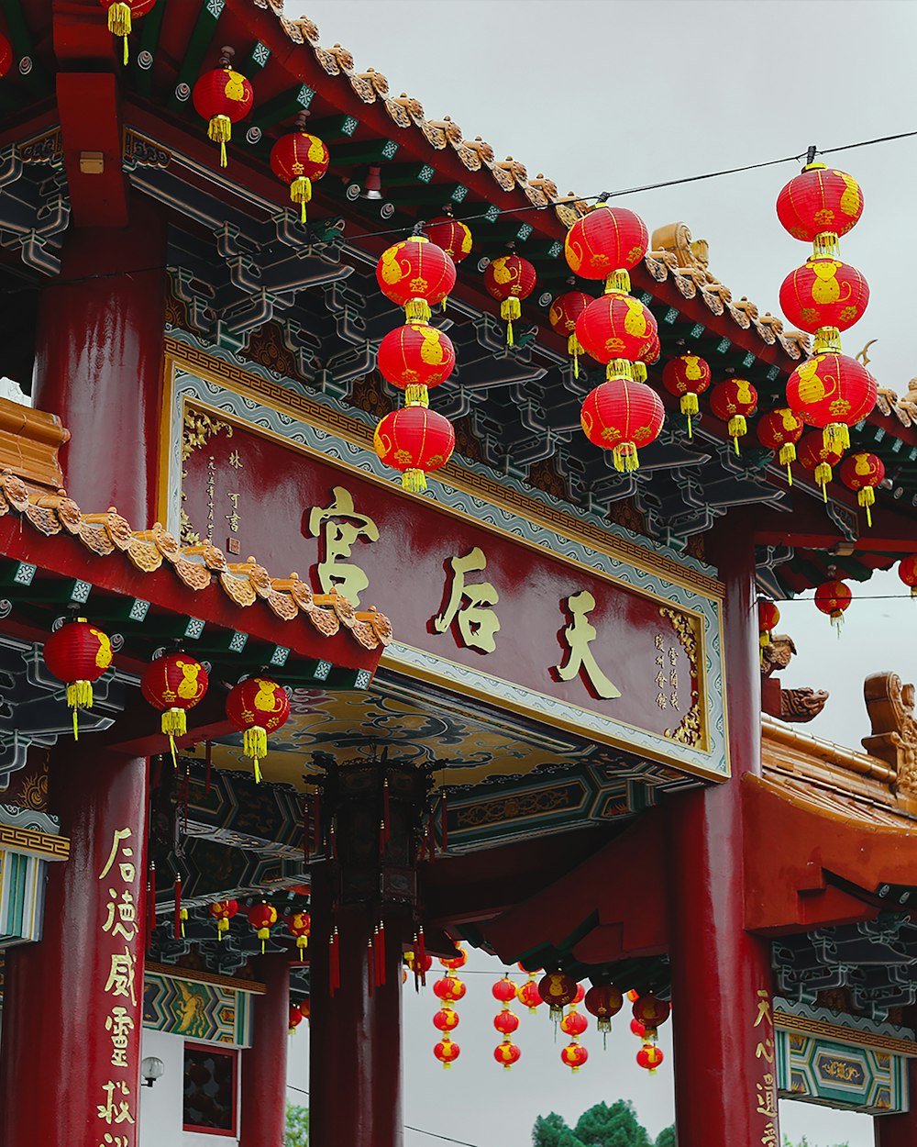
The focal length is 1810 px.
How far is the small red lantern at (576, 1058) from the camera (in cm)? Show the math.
Endpoints: (583, 1045), (565, 1065)
Physical size: about 24.3 cm
Size in the image = sqrt((583 - 565)^2 + (1065 - 1045)^2) = 27 px
Depth = focal length * physical size / size in the image = 1810 * 24.3 / 27 = 1629.0 cm
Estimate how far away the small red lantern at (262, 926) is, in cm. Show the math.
Endpoints: (248, 908), (266, 950)
Physical size: about 32.7 cm
Size in the image = sqrt((266 - 248)^2 + (950 - 908)^2) = 46 px
Depth = focal length * physical size / size in the image = 1810 * 32.7 / 46 = 1286.7 cm
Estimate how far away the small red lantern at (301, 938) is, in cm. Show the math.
Endpoints: (301, 911), (301, 961)
Physical size: about 37.1 cm
Size in the image = 961 - 911 = 50 px
Depth = focal length * physical size / size in the image = 1810 * 37.1 / 50 = 1343.0 cm
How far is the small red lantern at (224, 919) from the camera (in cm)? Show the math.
Endpoints: (221, 900), (221, 939)
Physical size: about 27.8 cm
Size in the image = 939 - 900 = 39 px
Depth = focal length * physical size / size in the image = 1810 * 27.8 / 39 = 1290.2 cm
